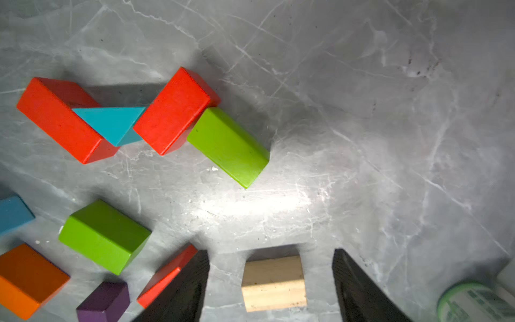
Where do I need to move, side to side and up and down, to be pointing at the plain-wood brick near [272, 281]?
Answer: Right: 1cm, down: 9cm
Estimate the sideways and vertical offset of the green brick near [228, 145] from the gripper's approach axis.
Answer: Left: 3cm, up: 3cm
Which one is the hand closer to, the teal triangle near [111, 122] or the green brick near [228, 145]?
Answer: The green brick
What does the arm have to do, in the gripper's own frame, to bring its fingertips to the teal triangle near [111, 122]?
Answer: Left: 12cm, up: 5cm, forward: 7cm
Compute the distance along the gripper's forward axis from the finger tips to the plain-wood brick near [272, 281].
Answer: 4cm
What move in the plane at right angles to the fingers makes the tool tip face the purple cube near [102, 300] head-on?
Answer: Left: 17cm, down: 12cm
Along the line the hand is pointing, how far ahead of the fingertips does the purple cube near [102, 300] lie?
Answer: 4cm
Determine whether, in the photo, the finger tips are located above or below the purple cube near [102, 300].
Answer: Above
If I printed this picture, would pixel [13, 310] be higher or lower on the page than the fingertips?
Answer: Lower
